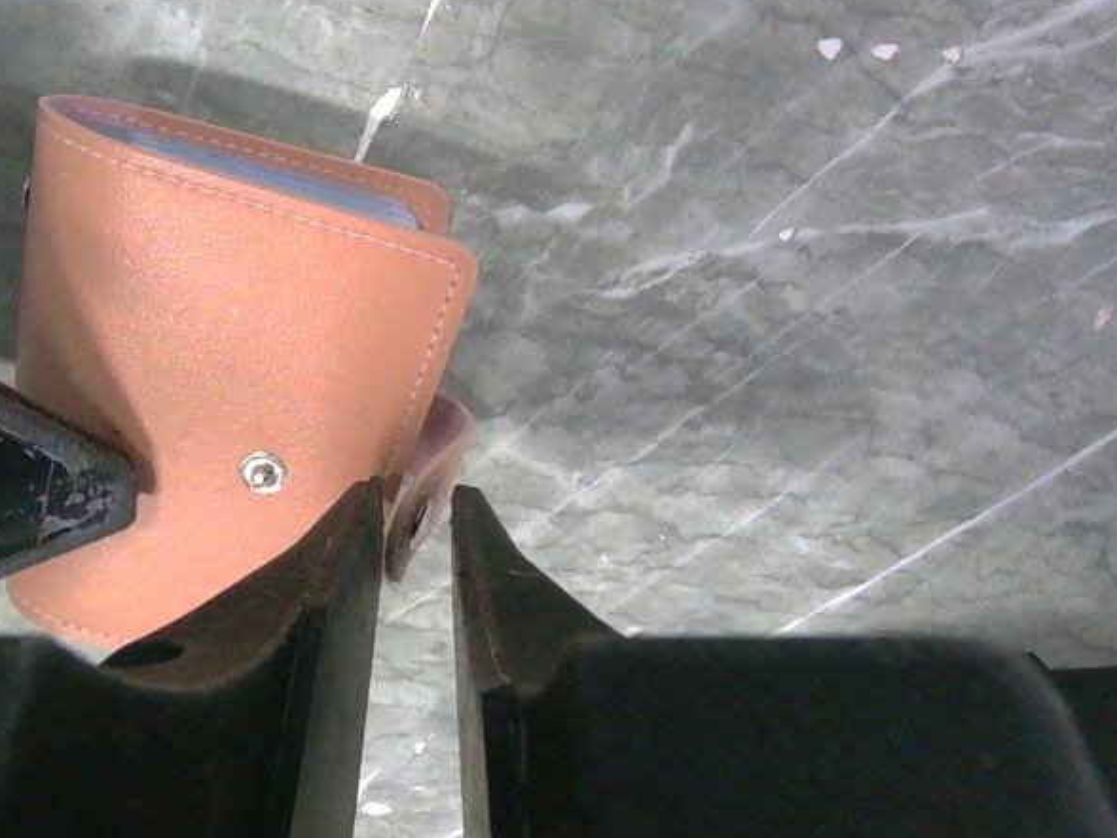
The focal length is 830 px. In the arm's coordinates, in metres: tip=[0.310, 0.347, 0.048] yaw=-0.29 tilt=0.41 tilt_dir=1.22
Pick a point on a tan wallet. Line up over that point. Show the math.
Tan wallet: pixel (243, 313)
Where the gripper would land: (414, 470)
Gap right in the image ≈ -0.028 m
Gap up in the image ≈ 0.034 m
Image right, in the arm's axes = (cos(yaw), sin(yaw)) = (cos(-0.29), sin(-0.29)) = (0.958, -0.286)
Image up, in the arm's axes = (-sin(yaw), cos(yaw)) = (0.286, 0.958)
Move = gap right × image right + gap up × image up = -0.028 × (0.958, -0.286) + 0.034 × (0.286, 0.958) = (-0.017, 0.041) m
Target = tip + move = (0.310, 0.347) + (-0.017, 0.041) = (0.293, 0.388) m
Length of the move = √((-0.017)² + 0.041²) = 0.044 m
Lined up to begin with (within 0.02 m)? 0.044 ≥ 0.02, so no
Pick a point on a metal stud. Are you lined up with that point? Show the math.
Metal stud: pixel (260, 467)
Where the gripper would land: (414, 470)
Gap right in the image ≈ -0.028 m
Gap up in the image ≈ 0.004 m
Image right, in the arm's axes = (cos(yaw), sin(yaw)) = (cos(-0.29), sin(-0.29)) = (0.958, -0.286)
Image up, in the arm's axes = (-sin(yaw), cos(yaw)) = (0.286, 0.958)
Move = gap right × image right + gap up × image up = -0.028 × (0.958, -0.286) + 0.004 × (0.286, 0.958) = (-0.026, 0.012) m
Target = tip + move = (0.310, 0.347) + (-0.026, 0.012) = (0.284, 0.359) m
Length of the move = √((-0.026)² + 0.012²) = 0.029 m
Lined up (within 0.02 m)? 0.029 ≥ 0.02, so no
